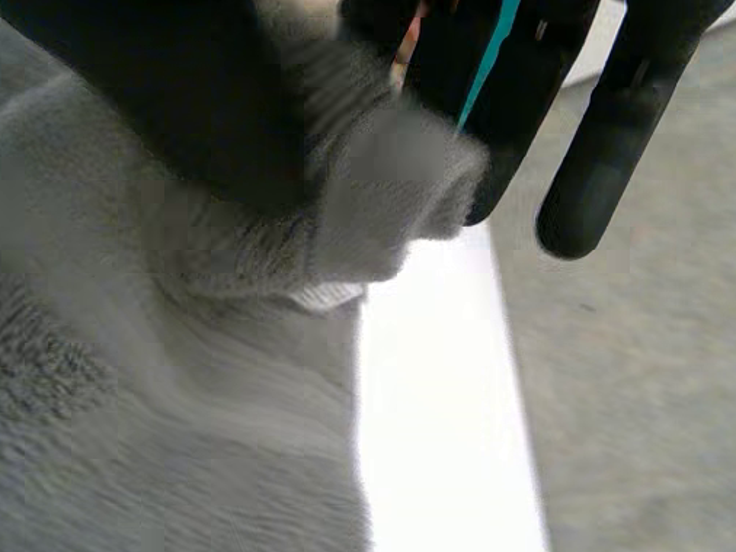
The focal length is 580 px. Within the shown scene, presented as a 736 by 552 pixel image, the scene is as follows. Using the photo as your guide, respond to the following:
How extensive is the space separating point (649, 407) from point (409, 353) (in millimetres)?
350

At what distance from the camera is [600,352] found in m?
0.654

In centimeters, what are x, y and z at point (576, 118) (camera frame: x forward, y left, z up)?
(82.0, -30.8, 23.3)

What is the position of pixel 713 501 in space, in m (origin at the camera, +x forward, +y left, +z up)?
(0.536, -0.327, -0.214)

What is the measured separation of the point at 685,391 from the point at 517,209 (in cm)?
32.5

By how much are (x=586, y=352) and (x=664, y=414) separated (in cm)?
10.5

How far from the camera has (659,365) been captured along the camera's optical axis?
614mm

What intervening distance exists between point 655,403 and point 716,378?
0.216ft

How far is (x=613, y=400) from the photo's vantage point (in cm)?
62.3

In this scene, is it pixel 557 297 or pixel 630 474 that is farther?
pixel 557 297

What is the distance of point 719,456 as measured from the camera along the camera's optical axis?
550 millimetres

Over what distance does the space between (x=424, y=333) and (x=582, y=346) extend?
0.316 meters

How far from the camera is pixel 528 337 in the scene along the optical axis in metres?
0.706

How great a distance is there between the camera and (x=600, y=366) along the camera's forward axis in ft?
2.117

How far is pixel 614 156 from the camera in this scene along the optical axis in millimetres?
129

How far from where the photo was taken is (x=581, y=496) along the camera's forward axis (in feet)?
1.957

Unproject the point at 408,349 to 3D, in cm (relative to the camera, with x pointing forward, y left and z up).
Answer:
(39.6, -2.8, -5.0)

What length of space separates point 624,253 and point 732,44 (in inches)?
13.84

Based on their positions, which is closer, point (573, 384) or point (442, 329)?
point (442, 329)

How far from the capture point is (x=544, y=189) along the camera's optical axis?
2.600ft

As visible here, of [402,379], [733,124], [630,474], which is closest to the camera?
[402,379]

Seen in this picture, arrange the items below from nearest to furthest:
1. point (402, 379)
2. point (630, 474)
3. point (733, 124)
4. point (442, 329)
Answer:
point (402, 379) → point (442, 329) → point (630, 474) → point (733, 124)

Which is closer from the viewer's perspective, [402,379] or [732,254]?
[402,379]
